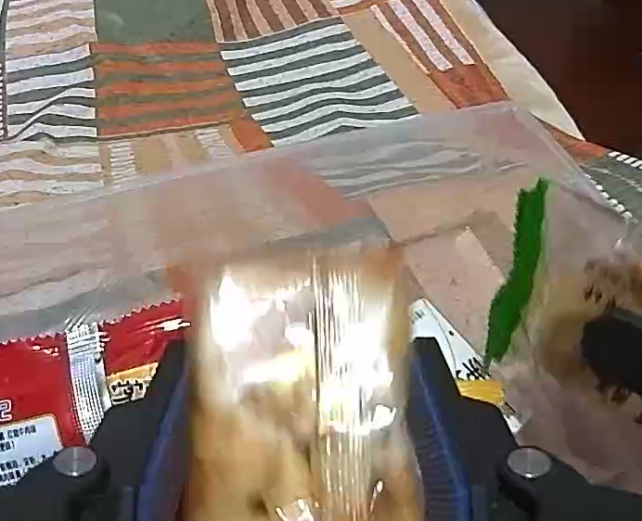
What's the depth of the spot at pixel <411, 188> in this frame? Round it. About 28 cm.
Give me the depth of the spot at pixel <445, 489>. Round it. It's roughly 8 cm from the lens.
I want the one farther from the camera, the spot at pixel <633, 64> or the spot at pixel <71, 515>. The farther one is the spot at pixel <633, 64>.
Distance from camera: which is greater, the spot at pixel <209, 375> or the spot at pixel <602, 184>? The more distant is the spot at pixel <602, 184>.
Depth to the spot at pixel <341, 271>, please. Round it. 12 cm or so.
